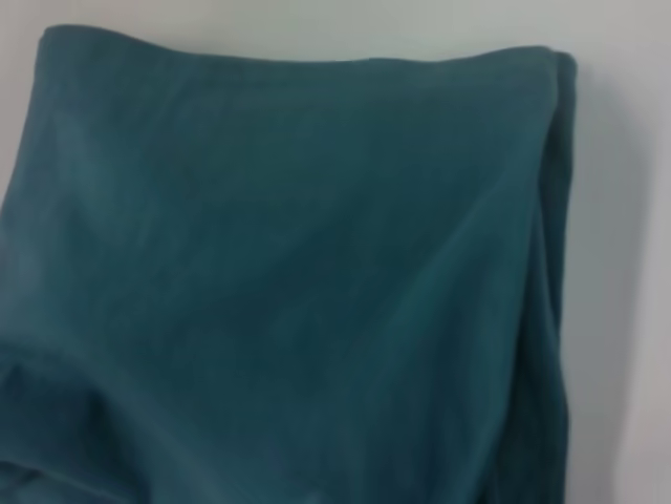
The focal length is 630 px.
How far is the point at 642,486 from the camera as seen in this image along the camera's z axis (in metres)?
0.22

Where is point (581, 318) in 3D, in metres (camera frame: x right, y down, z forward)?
(0.091, 0.025, 0.243)

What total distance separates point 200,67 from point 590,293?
222mm

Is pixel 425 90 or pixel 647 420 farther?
pixel 425 90

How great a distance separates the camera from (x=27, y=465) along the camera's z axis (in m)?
0.28

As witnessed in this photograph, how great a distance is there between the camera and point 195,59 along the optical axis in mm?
337

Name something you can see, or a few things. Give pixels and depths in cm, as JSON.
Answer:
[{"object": "shirt", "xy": [295, 273], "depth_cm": 27.8}]

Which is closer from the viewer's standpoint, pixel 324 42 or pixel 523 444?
pixel 523 444

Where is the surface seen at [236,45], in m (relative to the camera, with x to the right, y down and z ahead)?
(-0.056, -0.110, 0.338)

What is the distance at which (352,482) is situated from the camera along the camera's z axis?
9.49 inches

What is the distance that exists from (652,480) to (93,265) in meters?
0.25

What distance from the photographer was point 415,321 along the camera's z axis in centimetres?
25.5

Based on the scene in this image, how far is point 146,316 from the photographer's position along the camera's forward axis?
11.27 inches

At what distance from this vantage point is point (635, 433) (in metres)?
0.23

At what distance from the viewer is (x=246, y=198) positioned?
298mm

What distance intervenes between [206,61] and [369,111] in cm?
9.9

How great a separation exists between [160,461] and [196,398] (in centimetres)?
3.0
